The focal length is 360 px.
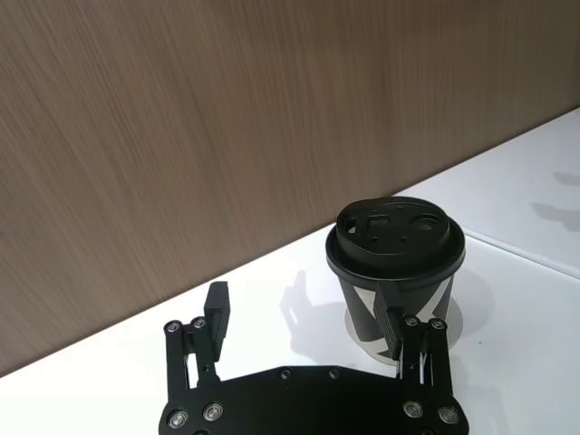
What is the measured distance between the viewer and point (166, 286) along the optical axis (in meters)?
0.39

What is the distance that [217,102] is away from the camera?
332 millimetres

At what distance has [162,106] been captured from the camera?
12.27 inches

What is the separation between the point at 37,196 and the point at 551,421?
1.336ft

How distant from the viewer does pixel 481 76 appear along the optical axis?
18.87 inches

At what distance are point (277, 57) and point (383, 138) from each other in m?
0.17

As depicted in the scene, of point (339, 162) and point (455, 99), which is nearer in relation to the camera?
point (339, 162)

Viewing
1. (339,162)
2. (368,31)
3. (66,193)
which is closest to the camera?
(66,193)

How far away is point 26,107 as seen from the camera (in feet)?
0.88

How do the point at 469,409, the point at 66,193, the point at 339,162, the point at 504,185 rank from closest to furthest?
the point at 469,409, the point at 66,193, the point at 339,162, the point at 504,185

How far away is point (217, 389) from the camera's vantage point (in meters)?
0.10

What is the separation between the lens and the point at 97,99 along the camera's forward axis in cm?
28.7

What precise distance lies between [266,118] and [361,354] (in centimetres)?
23.8

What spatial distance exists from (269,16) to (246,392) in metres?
0.32

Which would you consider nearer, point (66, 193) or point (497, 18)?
point (66, 193)

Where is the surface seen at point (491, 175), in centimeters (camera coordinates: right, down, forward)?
(27.6, -6.4, 48.8)

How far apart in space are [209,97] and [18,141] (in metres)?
0.16

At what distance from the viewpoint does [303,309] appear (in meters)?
0.35

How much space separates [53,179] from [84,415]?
0.20 metres

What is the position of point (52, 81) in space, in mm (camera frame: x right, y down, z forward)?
(-182, -107, 269)

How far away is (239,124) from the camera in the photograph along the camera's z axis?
1.149ft

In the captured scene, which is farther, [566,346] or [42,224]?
[42,224]

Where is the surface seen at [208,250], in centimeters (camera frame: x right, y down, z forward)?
(-9.0, 3.2, 39.4)
